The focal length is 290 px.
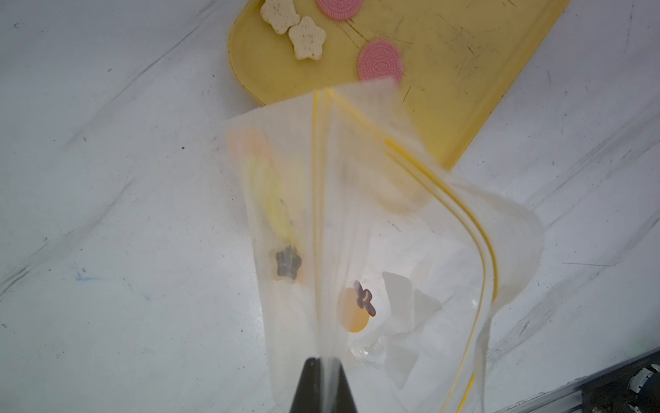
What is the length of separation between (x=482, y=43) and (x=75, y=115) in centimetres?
34.9

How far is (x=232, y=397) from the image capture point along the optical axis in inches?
11.06

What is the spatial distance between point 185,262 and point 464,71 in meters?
0.301

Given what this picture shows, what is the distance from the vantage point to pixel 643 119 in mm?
356

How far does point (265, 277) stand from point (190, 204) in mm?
89

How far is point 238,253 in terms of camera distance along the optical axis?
0.257m

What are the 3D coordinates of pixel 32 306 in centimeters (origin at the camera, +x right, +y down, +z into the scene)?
(-23.6, 7.3, 22.0)

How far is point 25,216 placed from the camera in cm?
20.8

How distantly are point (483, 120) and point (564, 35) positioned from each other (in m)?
0.124

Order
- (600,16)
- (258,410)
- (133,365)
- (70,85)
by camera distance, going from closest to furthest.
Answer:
(70,85), (133,365), (258,410), (600,16)

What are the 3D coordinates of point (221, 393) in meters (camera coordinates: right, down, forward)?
(-0.104, 0.168, 0.277)

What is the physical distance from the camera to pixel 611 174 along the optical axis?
0.359 metres

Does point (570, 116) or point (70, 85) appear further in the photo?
point (570, 116)

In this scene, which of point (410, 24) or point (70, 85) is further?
point (410, 24)

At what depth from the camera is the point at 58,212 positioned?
0.214 meters

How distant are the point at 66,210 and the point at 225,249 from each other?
0.121 meters

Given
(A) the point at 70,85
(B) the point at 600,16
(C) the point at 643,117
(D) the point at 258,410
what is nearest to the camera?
(A) the point at 70,85

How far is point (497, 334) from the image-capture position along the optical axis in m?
0.358

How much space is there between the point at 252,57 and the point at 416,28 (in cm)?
14.6

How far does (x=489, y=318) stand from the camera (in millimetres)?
341

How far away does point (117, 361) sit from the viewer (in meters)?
0.246

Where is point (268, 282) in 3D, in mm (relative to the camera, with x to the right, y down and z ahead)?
(-57, 65, 267)

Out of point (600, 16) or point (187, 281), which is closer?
point (187, 281)
